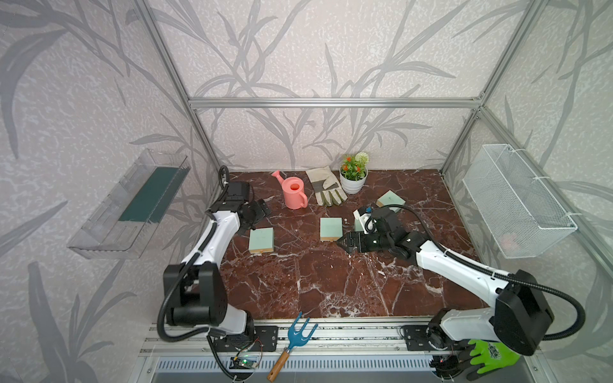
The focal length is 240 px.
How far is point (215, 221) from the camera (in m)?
0.548
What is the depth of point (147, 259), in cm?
76.9
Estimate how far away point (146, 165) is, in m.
0.766
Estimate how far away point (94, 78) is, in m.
0.588
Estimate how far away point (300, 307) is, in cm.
81.4
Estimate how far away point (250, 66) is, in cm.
87.1
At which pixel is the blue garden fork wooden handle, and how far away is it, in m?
(295, 338), 0.756 m
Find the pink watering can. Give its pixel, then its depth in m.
(295, 198), 1.026 m
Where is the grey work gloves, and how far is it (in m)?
(328, 190), 1.139 m
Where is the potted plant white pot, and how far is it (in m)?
(353, 171), 1.023 m
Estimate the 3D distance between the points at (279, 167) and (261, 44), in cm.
59.2
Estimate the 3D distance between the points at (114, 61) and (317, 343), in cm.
101.0
